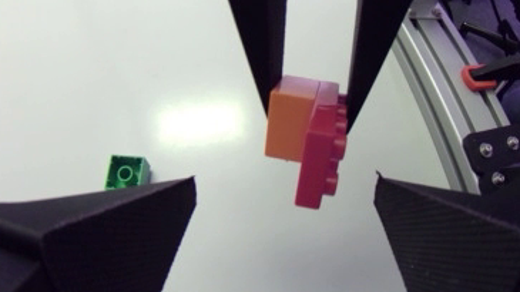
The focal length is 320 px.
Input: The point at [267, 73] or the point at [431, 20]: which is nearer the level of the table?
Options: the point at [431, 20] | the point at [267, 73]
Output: the point at [431, 20]
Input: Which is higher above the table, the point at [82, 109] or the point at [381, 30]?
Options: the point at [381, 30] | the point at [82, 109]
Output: the point at [381, 30]
